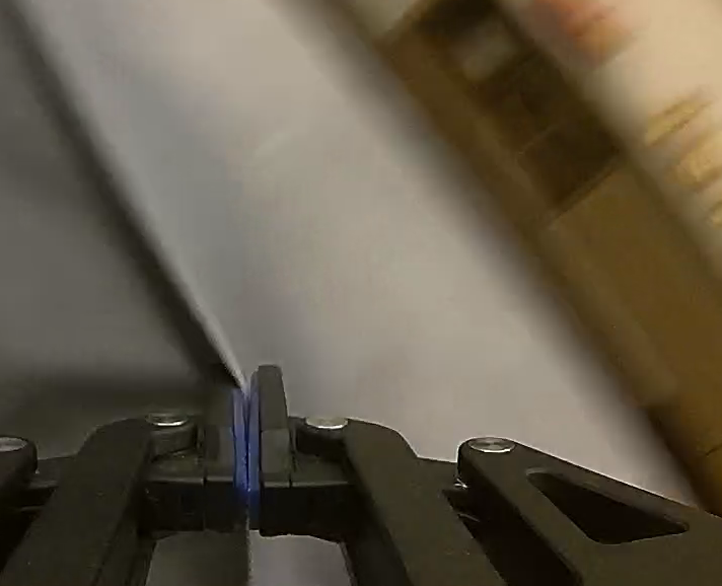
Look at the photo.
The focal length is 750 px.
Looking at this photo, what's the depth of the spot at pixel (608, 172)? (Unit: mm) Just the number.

1386

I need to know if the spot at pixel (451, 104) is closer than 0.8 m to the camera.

no

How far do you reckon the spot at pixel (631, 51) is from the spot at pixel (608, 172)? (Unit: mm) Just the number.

428

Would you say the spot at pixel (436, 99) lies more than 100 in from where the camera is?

no

